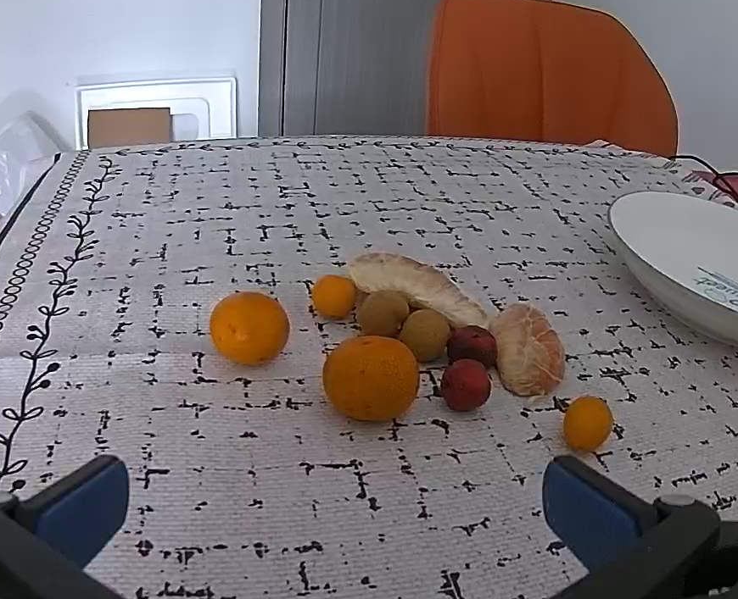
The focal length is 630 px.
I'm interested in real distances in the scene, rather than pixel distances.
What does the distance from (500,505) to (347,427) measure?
77 mm

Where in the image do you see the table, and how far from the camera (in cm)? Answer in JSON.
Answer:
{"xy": [261, 509], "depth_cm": 23.3}

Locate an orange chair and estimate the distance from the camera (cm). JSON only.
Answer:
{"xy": [550, 77], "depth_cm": 94.7}

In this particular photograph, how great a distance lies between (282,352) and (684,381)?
0.23m

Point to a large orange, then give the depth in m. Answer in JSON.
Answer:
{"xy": [371, 378], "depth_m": 0.270}

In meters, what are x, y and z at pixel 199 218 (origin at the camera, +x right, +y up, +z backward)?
(-0.122, 0.060, -0.446)

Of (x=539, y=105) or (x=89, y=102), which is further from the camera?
(x=89, y=102)

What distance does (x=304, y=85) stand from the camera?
1751mm

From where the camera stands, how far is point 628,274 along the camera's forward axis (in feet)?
1.41

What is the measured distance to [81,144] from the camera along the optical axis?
1640 millimetres

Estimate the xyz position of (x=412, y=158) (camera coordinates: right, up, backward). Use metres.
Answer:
(0.042, 0.136, -0.598)

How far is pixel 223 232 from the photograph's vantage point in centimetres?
42.5

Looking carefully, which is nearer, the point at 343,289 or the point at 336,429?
the point at 336,429

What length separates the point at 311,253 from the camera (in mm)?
403

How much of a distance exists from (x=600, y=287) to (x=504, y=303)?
0.260 ft

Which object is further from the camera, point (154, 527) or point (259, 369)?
point (259, 369)

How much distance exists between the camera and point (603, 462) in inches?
10.69

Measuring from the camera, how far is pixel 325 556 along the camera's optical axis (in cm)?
21.9

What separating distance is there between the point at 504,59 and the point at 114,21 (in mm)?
1187

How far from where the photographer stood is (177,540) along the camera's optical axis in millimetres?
213
